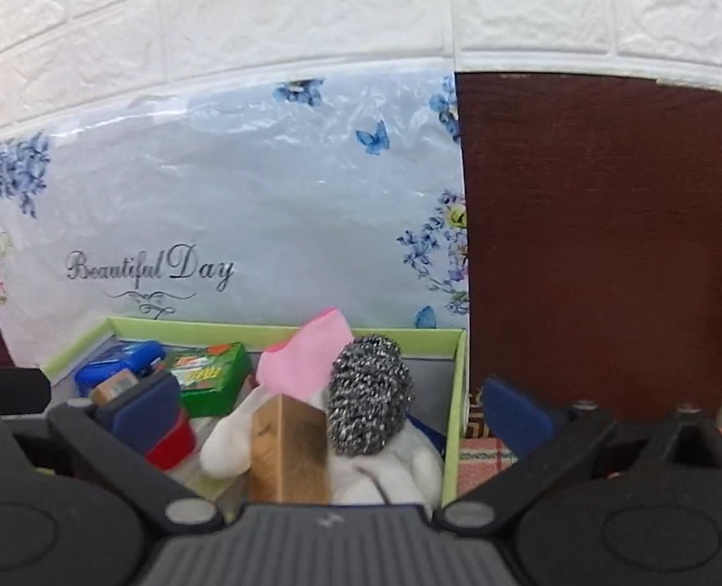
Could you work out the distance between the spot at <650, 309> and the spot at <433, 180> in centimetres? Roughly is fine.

16cm

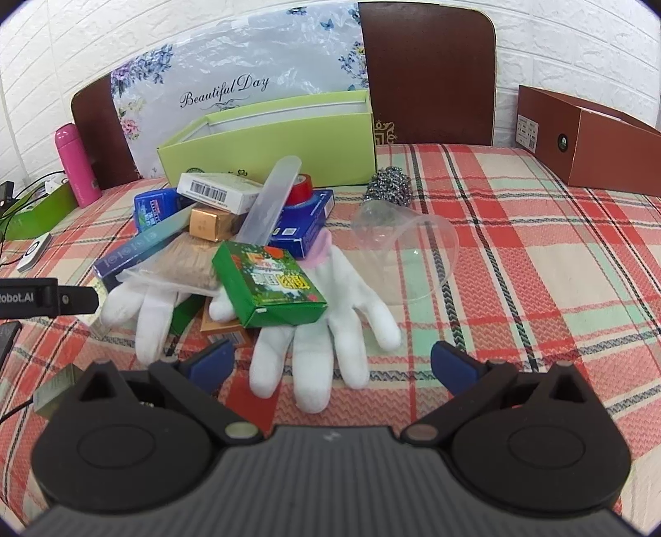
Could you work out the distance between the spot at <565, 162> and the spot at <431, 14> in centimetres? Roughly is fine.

29cm

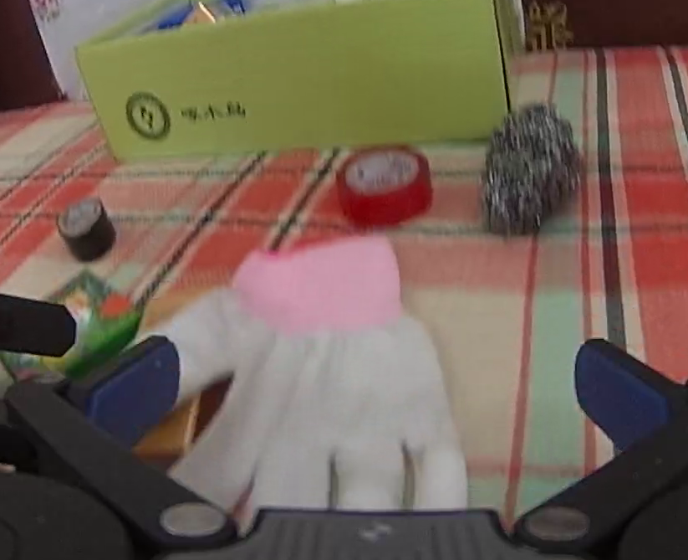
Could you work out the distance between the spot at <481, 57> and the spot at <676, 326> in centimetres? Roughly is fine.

17cm

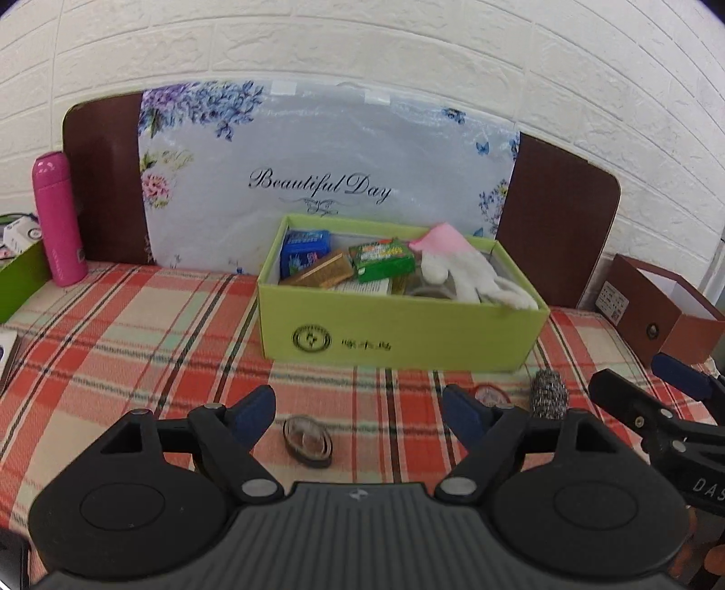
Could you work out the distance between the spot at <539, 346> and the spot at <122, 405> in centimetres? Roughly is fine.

47cm

